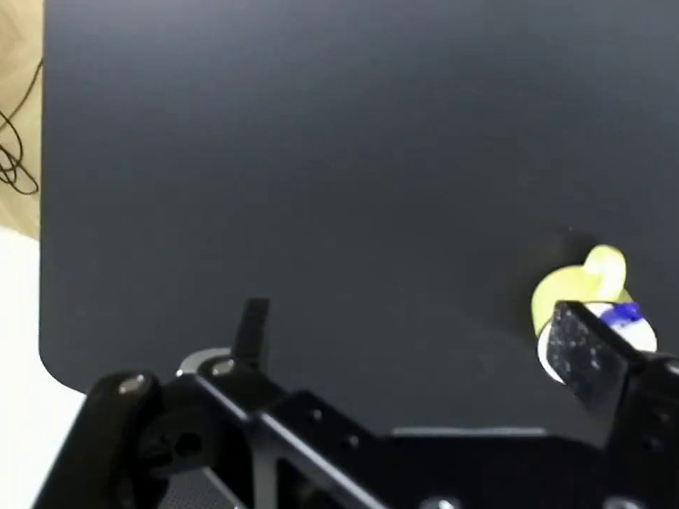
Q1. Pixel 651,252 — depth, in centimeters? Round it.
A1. Around 51 cm.

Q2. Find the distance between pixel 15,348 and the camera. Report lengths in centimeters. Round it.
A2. Around 138 cm.

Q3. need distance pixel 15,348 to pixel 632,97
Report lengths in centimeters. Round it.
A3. Around 151 cm.

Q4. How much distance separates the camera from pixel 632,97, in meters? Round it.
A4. Around 0.46 m.

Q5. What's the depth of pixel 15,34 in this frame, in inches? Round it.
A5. Around 57 in.

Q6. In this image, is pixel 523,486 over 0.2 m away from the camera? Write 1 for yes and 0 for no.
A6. 0

